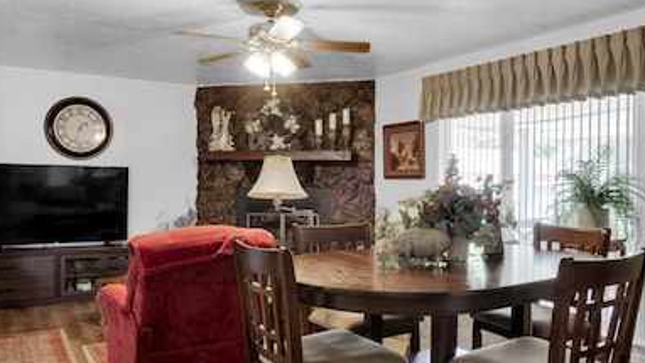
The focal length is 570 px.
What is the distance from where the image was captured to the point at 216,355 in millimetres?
3298

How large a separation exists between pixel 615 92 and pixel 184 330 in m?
3.12

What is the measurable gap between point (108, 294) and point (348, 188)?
326 cm

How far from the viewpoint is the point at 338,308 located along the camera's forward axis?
192cm

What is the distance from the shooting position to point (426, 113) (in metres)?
5.38

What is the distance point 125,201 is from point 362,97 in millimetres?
2786

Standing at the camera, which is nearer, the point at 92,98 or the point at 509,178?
the point at 509,178

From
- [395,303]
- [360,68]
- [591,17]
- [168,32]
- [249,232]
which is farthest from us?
[360,68]

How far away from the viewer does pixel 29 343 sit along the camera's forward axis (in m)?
4.53

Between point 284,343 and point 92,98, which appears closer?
point 284,343

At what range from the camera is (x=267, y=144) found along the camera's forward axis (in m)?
6.59

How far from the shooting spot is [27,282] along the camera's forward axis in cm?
575

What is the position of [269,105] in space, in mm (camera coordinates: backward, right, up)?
(-6469, -582, 853)

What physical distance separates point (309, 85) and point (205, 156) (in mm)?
1467

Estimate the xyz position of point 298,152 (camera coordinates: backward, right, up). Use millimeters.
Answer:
(-6273, -254, 314)

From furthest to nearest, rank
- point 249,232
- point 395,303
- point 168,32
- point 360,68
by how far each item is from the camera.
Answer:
1. point 360,68
2. point 168,32
3. point 249,232
4. point 395,303

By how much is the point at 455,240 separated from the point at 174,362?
5.74 feet

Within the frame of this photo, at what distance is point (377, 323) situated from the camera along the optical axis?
8.69 ft

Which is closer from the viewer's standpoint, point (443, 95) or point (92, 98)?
point (443, 95)

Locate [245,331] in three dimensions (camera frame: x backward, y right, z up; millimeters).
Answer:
(-2236, -291, -581)

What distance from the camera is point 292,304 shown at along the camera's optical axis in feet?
6.25

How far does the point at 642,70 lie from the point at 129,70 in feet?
15.7

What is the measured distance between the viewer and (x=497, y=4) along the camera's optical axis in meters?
3.58
